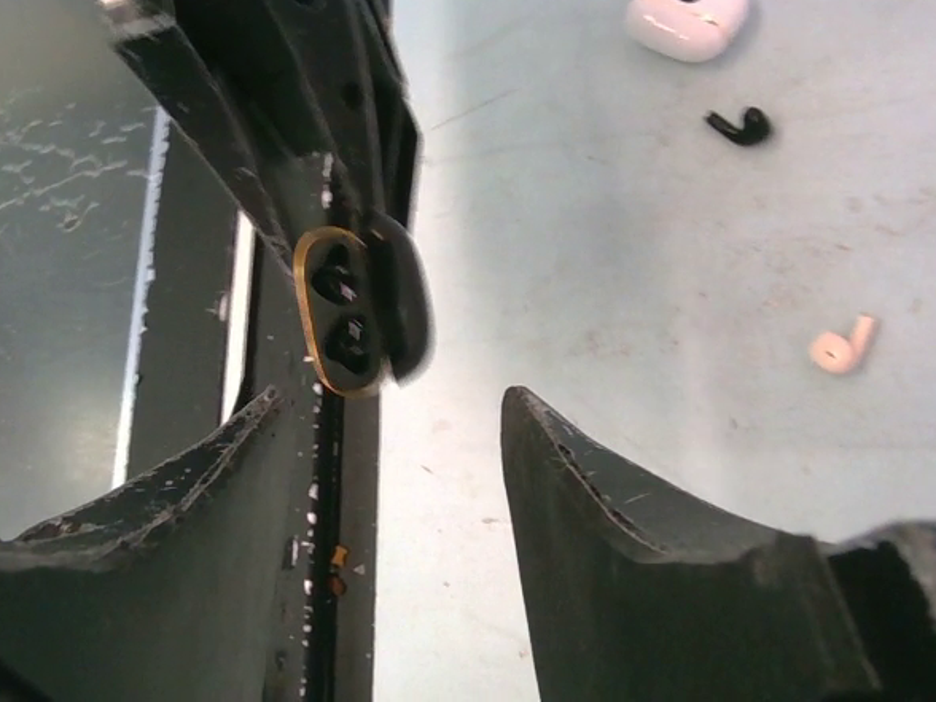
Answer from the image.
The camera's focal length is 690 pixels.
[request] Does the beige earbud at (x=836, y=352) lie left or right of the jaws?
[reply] Right, I think.
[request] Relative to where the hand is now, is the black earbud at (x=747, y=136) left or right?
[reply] Right, I think.
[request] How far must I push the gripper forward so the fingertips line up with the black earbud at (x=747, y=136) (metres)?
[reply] 0.193 m in the pointing direction.
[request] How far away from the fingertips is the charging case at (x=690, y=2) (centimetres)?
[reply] The fingertips are 28.9 cm from the charging case at (x=690, y=2).
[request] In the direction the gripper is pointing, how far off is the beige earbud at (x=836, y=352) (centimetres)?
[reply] 8.9 cm forward.
